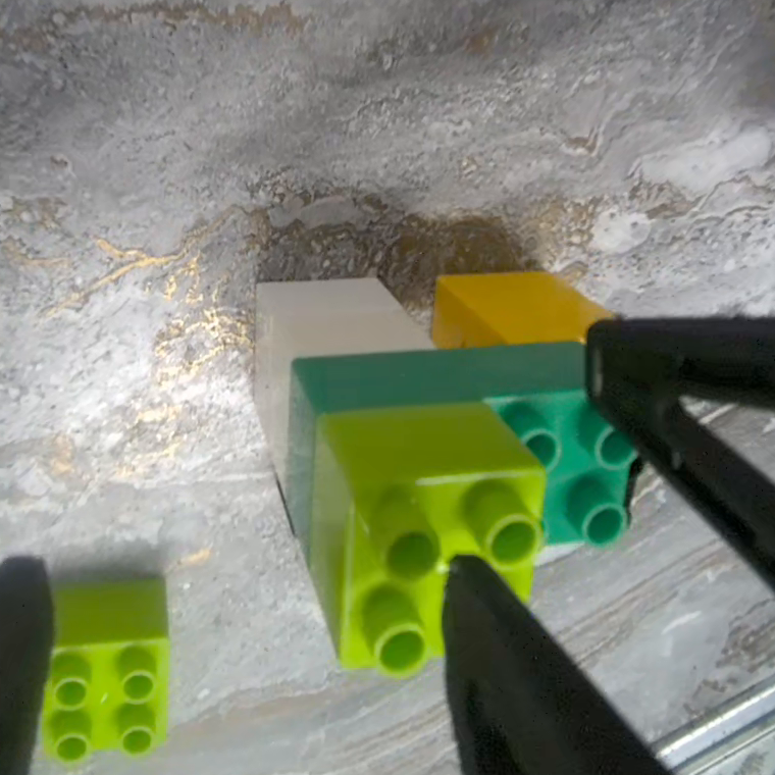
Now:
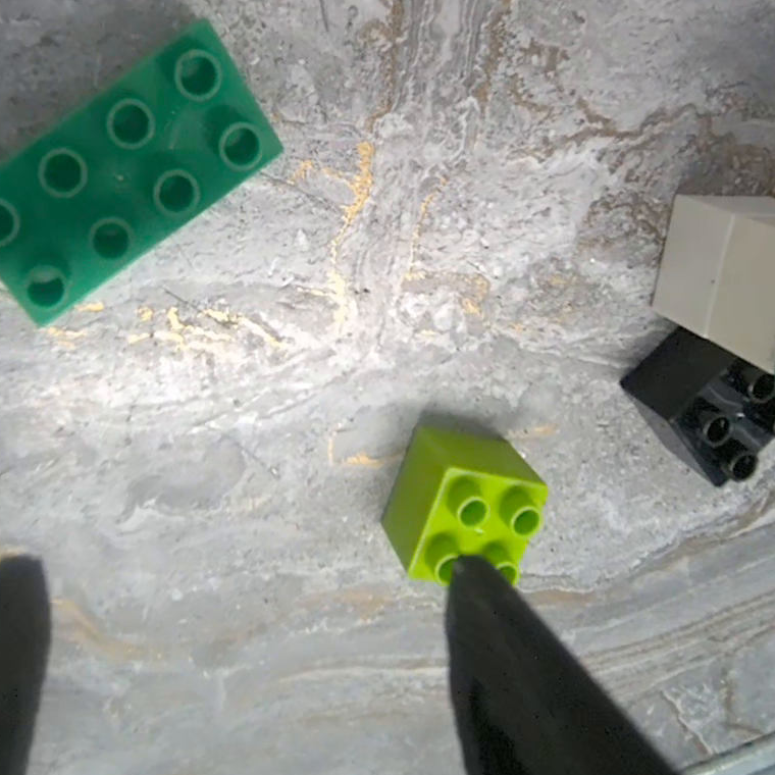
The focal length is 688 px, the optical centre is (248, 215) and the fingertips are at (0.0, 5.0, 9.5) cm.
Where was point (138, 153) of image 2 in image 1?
out of view
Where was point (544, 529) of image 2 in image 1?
[221, 658]
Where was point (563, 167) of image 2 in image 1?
[107, 309]
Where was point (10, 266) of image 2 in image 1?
out of view
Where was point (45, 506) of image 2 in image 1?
out of view
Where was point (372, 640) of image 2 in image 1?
out of view
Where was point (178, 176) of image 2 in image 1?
out of view
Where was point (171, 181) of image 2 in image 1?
out of view
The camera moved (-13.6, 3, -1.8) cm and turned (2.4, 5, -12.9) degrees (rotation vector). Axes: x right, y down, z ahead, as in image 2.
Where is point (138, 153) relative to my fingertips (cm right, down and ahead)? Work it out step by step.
In image 1: out of view, so can't triangulate
Depth ≈ 14.0 cm
Right of the camera = (x - centre x) * depth / focal length = (138 - 248) * 14.0 / 688 = -2.2 cm
Down from the camera = (y - centre y) * depth / focal length = (153 - 215) * 14.0 / 688 = -1.3 cm
Offset = (right, down, depth) - fingertips = (-2.2, -1.3, 14.0) - (0.0, 5.0, 9.5) = (-2.2, -6.3, 4.5) cm
Between the fingers? no
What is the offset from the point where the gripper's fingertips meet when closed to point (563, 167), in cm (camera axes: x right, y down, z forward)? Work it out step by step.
In image 1: (107, 309)
Lens distortion: small
With the camera's turn undone = (107, 309) rotated by (-2.4, -5, 12.9) degrees = (21, 299)
Disparity in x = 21 - 563 = -542 px
Pixels from centre = 21 - 248 = -227 px
Depth = (focal length * move right - pixels from centre * move ahead) / disparity = (688 * (-13.6) - (-227) * (-1.8)) / (-542) = (-9356.8 - 408.6) / (-542) = -9765.4 / (-542) = 18.0 cm
Right of the camera = (x - centre x) * depth / focal length = (563 - 248) * 18.0 / 688 = 8.2 cm
Down from the camera = (y - centre y) * depth / focal length = (167 - 215) * 18.0 / 688 = -1.3 cm
Offset = (right, down, depth) - fingertips = (8.2, -1.3, 18.0) - (0.0, 5.0, 9.5) = (8.2, -6.3, 8.5) cm
Between the fingers? no
